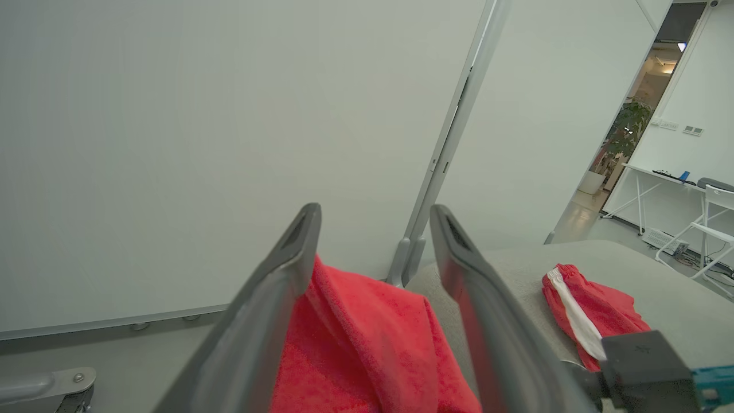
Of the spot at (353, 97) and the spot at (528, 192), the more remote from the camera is the spot at (528, 192).
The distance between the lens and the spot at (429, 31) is 61 cm.
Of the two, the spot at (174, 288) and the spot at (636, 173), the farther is the spot at (636, 173).
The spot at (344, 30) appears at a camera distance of 52 cm.
